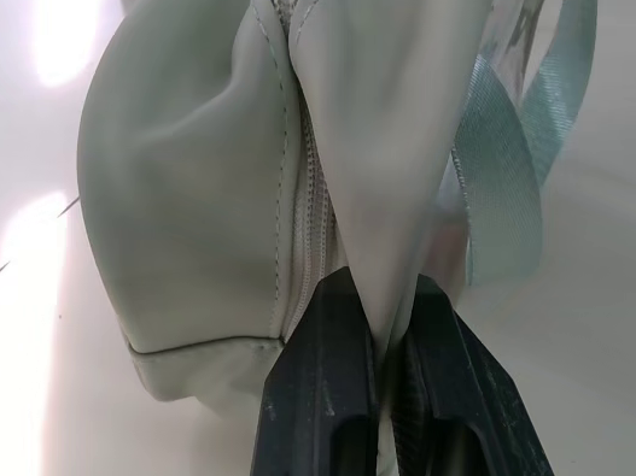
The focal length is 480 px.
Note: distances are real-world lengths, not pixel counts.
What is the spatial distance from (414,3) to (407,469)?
0.244 ft

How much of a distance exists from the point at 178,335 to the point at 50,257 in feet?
0.589

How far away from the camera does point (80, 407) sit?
0.202 metres

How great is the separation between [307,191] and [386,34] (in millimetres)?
32

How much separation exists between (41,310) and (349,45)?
221 mm

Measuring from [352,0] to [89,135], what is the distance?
2.40 inches

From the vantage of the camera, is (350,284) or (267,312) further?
(267,312)

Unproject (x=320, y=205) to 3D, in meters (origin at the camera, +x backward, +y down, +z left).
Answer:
(-0.095, -0.006, -0.001)

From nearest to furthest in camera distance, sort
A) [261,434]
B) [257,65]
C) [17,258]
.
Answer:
[261,434]
[257,65]
[17,258]

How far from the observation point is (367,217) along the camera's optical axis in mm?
71

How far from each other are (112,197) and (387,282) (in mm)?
63

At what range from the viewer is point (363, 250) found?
72 millimetres

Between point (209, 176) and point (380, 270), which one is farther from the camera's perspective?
point (209, 176)

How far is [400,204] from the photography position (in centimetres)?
6.8

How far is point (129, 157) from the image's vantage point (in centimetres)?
10.0

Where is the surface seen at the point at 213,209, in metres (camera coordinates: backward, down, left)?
(-0.101, -0.006, 0.022)

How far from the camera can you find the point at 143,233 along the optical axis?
10.2 cm

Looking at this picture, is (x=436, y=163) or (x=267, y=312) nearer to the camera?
(x=436, y=163)

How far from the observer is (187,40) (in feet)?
0.344

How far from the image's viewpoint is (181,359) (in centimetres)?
12.2

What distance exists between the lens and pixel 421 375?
2.48 inches

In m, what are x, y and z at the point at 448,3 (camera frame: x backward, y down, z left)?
(-0.076, -0.037, -0.021)

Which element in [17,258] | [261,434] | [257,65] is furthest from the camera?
[17,258]
